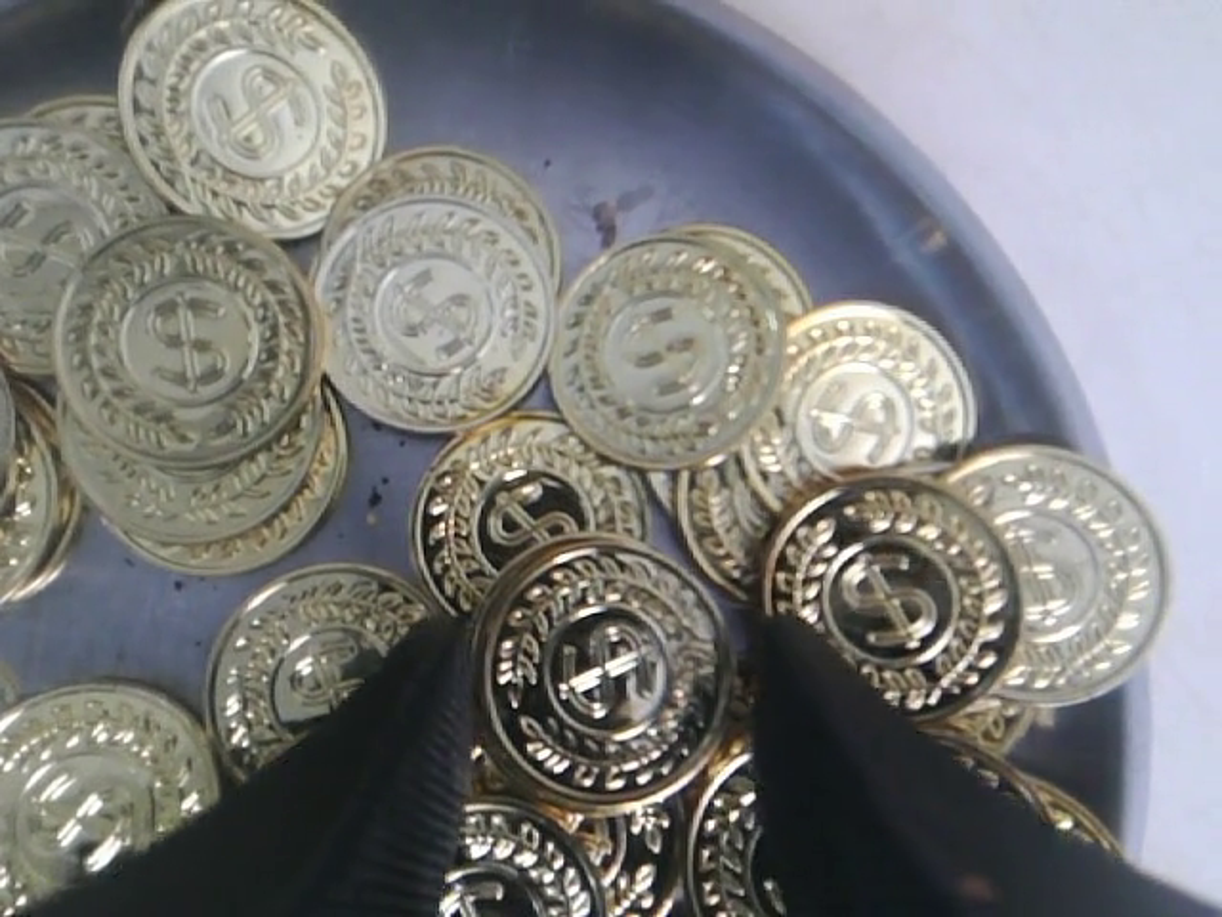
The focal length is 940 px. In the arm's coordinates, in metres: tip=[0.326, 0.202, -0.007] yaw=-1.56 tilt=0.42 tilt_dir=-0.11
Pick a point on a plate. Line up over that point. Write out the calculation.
Plate: pixel (575, 115)
Going straight down, the gripper lands at: (615, 672)
Gap right in the image: about -0.007 m
Gap up in the image: about 0.079 m
Image right, in the arm's axes = (cos(yaw), sin(yaw)) = (cos(-1.56), sin(-1.56)) = (0.011, -1.000)
Image up, in the arm's axes = (-sin(yaw), cos(yaw)) = (1.000, 0.011)
Move = gap right * image right + gap up * image up = -0.007 * (0.011, -1.000) + 0.079 * (1.000, 0.011) = (0.079, 0.008) m
New position = tip + move = (0.326, 0.202) + (0.079, 0.008) = (0.405, 0.210) m
Length of the move = sqrt(0.079^2 + 0.008^2) = 0.079 m
Already lined up (within 0.02 m)? 0.079 >= 0.02, so no
